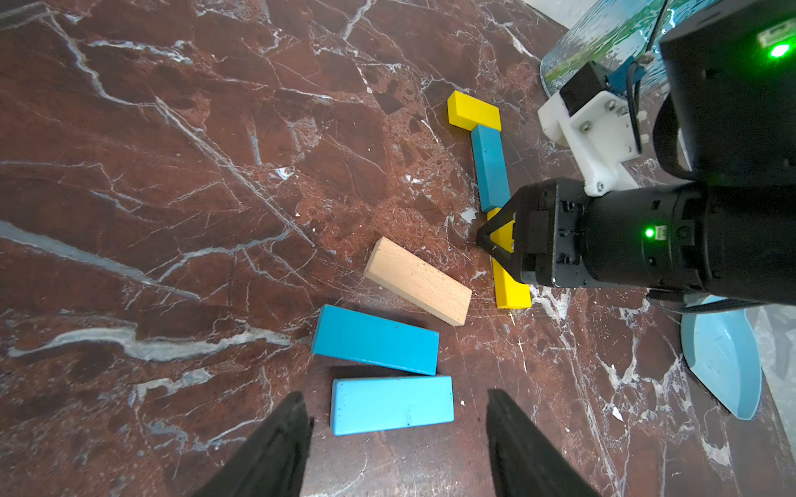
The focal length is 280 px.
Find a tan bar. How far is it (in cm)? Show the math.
Location: (418, 280)
Edge pixels: (371, 254), (468, 309)
Apparent size = √((468 − 371)² + (309 − 254)²) = 112 px
True size ≈ 9.1 cm
Distance from the camera = focal length × true size / apparent size = 280 × 9.1 / 112 = 22.8 cm
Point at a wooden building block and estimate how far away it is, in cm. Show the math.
Location: (374, 340)
Edge pixels: (316, 328), (437, 351)
Apparent size = √((437 − 316)² + (351 − 328)²) = 123 px
True size ≈ 9.0 cm
Distance from the camera = focal length × true size / apparent size = 280 × 9.0 / 123 = 20.5 cm
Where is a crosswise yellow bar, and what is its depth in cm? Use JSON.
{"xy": [474, 111], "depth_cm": 30.0}
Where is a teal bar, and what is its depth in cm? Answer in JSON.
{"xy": [490, 168], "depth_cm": 28.8}
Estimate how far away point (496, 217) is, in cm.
24.5
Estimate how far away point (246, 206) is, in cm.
19.5
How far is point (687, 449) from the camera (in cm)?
31.9
